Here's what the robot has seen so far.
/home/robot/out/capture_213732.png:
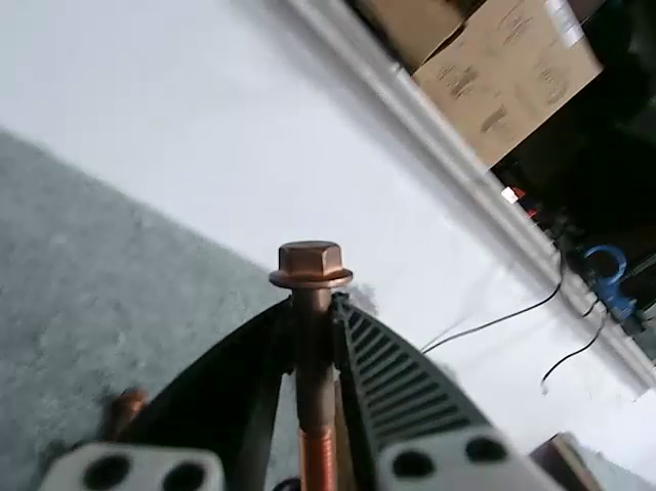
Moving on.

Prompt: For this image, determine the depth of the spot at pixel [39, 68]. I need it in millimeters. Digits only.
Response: 382

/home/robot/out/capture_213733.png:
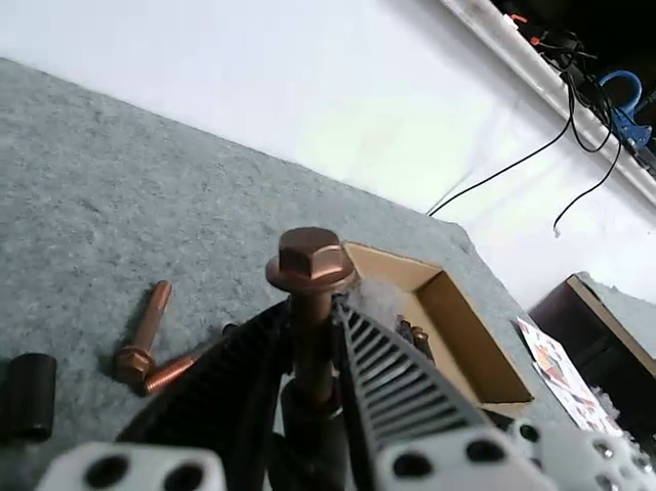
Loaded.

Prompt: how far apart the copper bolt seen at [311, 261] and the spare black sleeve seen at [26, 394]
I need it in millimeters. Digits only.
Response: 148

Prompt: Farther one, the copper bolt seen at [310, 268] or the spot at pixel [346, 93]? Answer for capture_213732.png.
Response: spot at pixel [346, 93]

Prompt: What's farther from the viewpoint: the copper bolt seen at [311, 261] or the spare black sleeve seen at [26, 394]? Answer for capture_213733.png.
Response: spare black sleeve

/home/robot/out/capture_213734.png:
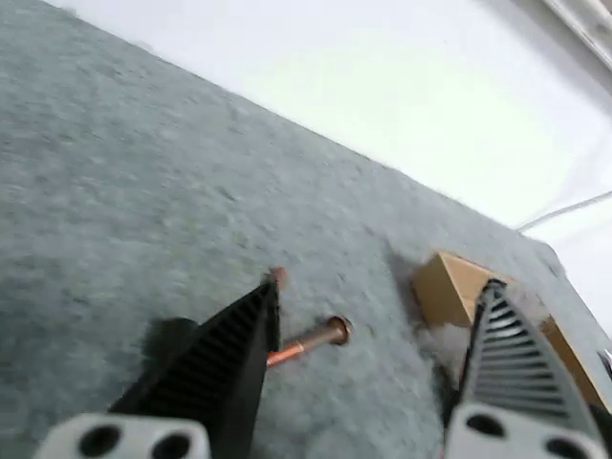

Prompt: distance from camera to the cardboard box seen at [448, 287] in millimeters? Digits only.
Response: 362

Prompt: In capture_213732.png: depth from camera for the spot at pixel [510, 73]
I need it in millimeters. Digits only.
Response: 527

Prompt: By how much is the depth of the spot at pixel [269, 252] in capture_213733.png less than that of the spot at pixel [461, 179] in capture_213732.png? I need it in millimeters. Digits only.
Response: 212

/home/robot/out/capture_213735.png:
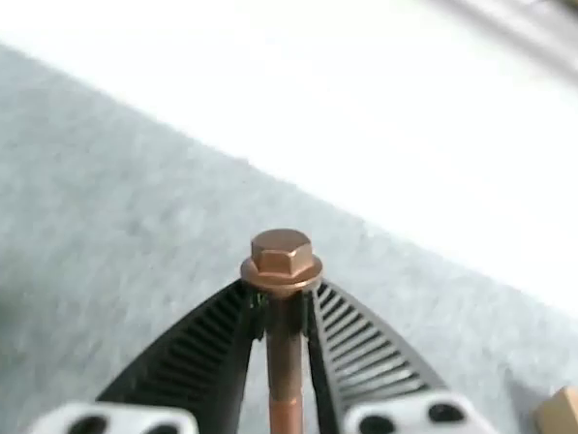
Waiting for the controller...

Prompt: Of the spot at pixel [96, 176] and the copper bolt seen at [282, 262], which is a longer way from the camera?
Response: spot at pixel [96, 176]

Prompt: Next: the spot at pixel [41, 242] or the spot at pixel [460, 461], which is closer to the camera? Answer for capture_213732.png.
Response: spot at pixel [460, 461]

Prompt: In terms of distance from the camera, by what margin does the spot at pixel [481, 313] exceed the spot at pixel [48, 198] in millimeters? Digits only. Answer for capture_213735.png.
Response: 126

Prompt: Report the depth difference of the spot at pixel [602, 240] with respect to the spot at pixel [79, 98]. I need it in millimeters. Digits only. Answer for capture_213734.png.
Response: 494

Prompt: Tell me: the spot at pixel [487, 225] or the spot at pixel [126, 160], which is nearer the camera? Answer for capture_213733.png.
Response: spot at pixel [126, 160]

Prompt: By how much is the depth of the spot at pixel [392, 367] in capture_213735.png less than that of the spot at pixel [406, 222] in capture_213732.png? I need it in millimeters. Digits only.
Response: 536

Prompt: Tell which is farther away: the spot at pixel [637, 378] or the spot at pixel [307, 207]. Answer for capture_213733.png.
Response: spot at pixel [637, 378]

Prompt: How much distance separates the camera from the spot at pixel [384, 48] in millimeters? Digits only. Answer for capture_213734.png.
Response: 463

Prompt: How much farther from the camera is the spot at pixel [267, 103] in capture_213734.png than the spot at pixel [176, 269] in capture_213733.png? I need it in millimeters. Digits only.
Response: 168

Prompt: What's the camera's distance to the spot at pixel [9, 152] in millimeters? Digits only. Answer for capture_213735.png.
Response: 346

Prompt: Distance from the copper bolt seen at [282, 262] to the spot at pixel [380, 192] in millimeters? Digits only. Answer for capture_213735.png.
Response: 423

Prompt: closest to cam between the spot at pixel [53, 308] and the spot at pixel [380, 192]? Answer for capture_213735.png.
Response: spot at pixel [53, 308]

